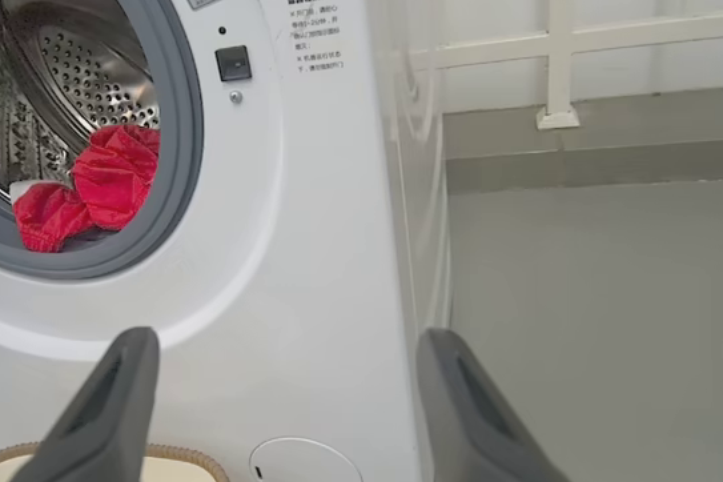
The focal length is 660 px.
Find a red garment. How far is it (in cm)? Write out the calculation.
Pixel: (116, 164)
Opposite edges: (102, 228), (123, 126)
Size in pixels = sqrt((123 - 102)**2 + (228 - 126)**2) = 104 px
True size ~ 9.4 cm
Depth = focal length * true size / size in pixels = 660 * 9.4 / 104 = 59.7 cm
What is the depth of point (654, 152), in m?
1.068
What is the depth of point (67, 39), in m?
0.769
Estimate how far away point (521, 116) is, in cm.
121.3
